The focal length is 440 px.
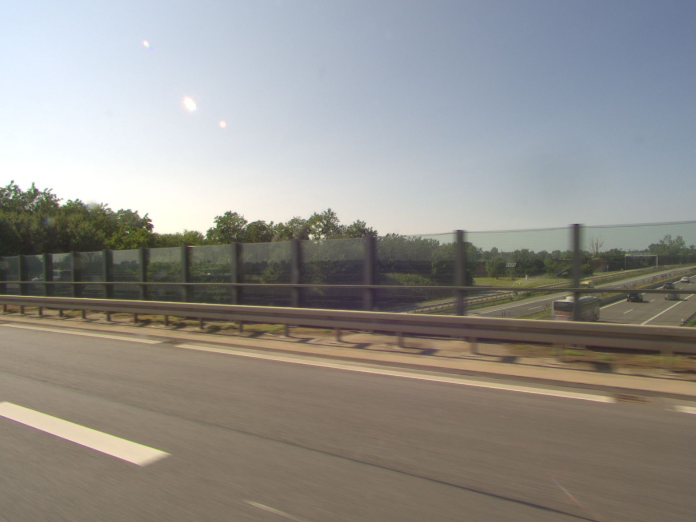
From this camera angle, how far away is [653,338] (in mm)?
5536

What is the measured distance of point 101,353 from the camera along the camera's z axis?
8.28 m

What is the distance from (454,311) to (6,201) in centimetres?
7228

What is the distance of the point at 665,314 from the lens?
6.58m

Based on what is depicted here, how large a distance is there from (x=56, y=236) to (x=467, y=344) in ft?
206

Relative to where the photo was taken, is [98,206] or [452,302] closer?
[452,302]

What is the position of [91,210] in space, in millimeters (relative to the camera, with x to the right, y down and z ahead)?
(-37731, -7134, 65783)

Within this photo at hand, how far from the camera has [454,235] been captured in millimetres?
8357

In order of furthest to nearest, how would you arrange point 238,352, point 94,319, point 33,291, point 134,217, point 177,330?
point 134,217 → point 33,291 → point 94,319 → point 177,330 → point 238,352

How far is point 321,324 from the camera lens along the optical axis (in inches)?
327

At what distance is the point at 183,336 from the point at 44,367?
2971 mm

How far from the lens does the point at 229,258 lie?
11.8m

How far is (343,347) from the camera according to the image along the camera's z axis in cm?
813

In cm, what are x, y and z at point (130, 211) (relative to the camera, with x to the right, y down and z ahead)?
(-3911, -858, 8028)

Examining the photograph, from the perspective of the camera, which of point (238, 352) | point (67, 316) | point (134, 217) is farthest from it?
point (134, 217)

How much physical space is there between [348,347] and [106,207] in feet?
257

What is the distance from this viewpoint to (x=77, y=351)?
8.64m

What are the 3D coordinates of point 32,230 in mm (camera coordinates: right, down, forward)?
(-36241, -3340, 51438)

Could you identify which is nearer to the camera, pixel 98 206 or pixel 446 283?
pixel 446 283

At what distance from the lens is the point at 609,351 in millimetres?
6954

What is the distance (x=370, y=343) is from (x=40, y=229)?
57.3 m

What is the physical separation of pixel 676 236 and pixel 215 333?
896cm

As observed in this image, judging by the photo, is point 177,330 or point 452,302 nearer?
point 452,302
